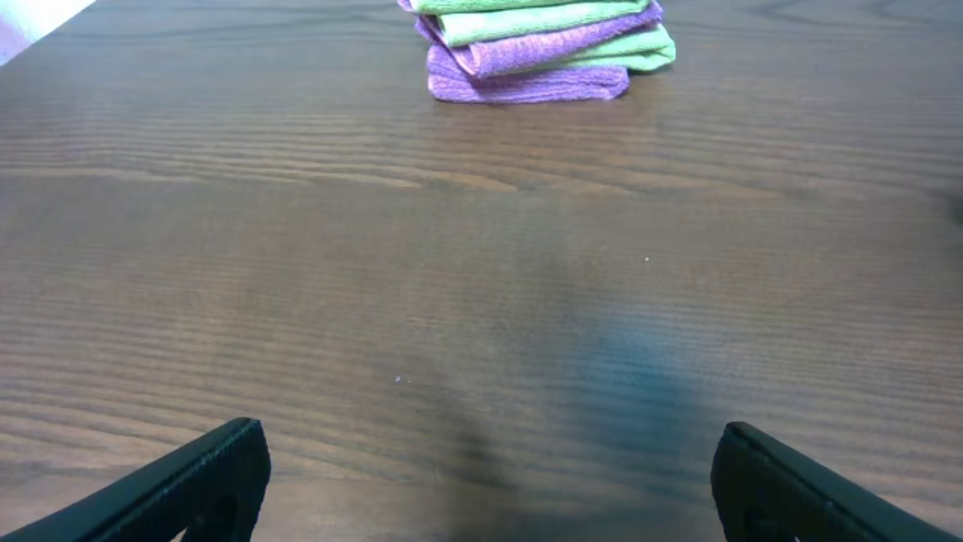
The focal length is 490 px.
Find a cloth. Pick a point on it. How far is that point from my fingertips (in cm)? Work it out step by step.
Where the fingertips would meet: at (479, 446), depth ~ 9.5 cm
Cloth: at (574, 83), depth ~ 36.0 cm
Ahead = object depth - fingertip depth = 36.0 - 9.5 = 26.5 cm
Right of the fingertips ~ 6.7 cm
Down from the fingertips ~ -17.3 cm
Distance = sqrt(ahead**2 + right**2 + down**2) = sqrt(26.5**2 + 6.7**2 + (-17.3)**2) = 32.3 cm
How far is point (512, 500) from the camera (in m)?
0.195
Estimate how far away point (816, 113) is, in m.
0.336
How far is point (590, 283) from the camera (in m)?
0.259
